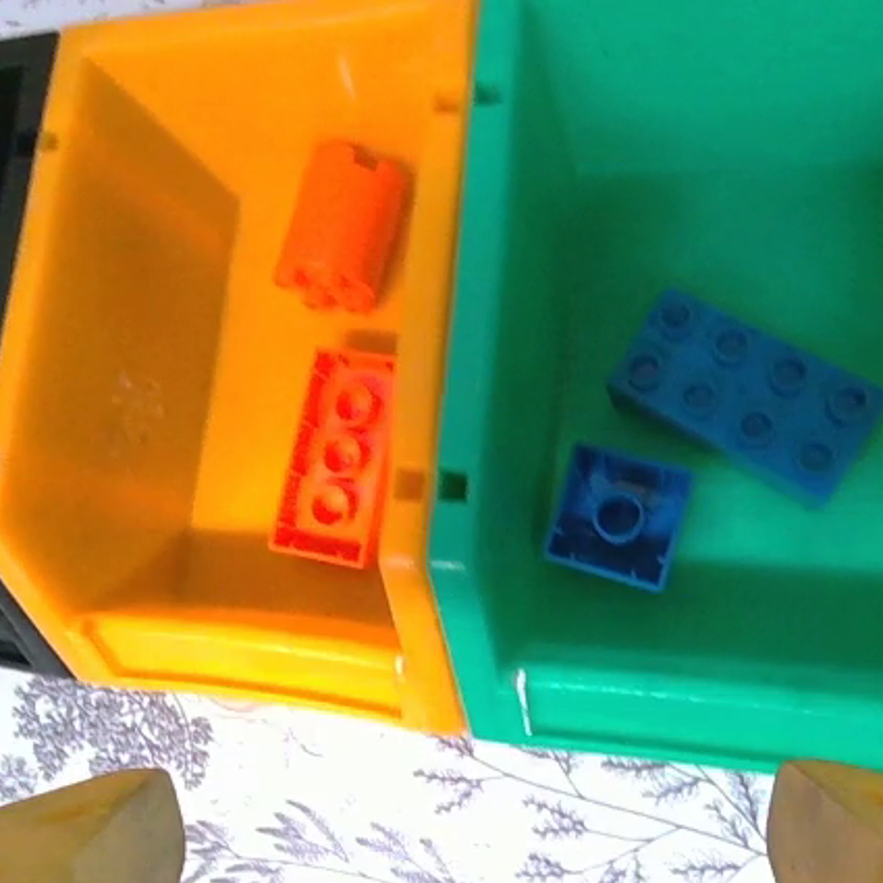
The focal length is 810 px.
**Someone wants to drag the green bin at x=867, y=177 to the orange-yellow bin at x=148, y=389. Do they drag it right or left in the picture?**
Left.

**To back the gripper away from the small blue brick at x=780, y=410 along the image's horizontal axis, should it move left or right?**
Left.

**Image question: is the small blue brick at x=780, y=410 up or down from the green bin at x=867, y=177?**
Down.

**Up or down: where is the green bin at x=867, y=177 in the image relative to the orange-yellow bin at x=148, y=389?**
Up.

